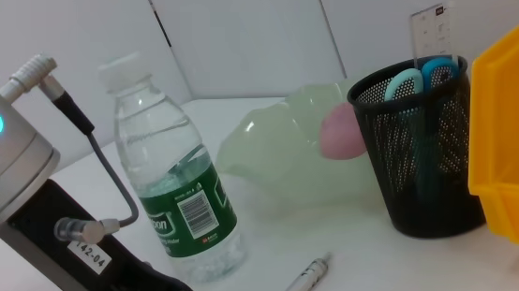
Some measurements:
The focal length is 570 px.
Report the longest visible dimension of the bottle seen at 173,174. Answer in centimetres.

About 17.5 cm, I think.

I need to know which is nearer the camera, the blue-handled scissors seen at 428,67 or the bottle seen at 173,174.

The blue-handled scissors sits closer.

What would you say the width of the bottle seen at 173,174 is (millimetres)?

It measures about 58 mm.

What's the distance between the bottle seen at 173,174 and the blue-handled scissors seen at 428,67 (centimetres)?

Around 19.1 cm, point to point.

